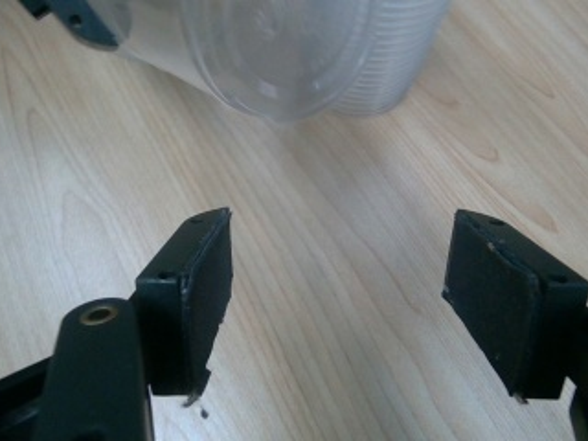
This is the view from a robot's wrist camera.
Of pixel column 436, row 327 and pixel column 118, row 335, which lies nearer to the camera?
pixel column 118, row 335

Which is further off, pixel column 57, row 43 or pixel column 212, row 309?
The more distant is pixel column 57, row 43.

What's the as-the-crow-flies distance from pixel column 76, row 114 to pixel column 45, row 81?
Best guess: 3.2 centimetres.

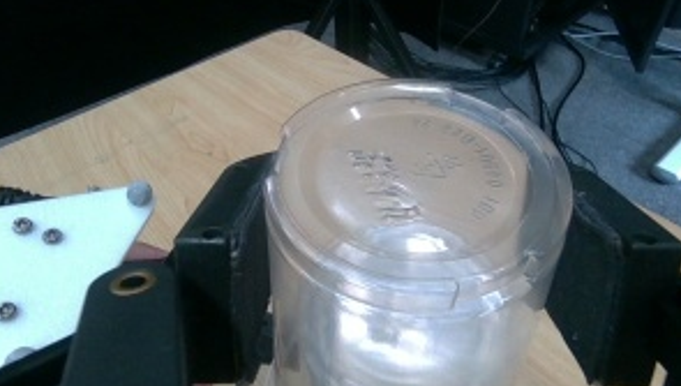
Of pixel column 45, row 88 and pixel column 479, row 21, which lies nearer to the camera?
pixel column 45, row 88

Which is further off, pixel column 580, row 297 or pixel column 668, row 123?
The more distant is pixel column 668, row 123.

What's the as-the-crow-flies distance from pixel column 45, row 88 to pixel column 458, row 21?
Best guess: 112.0 centimetres.

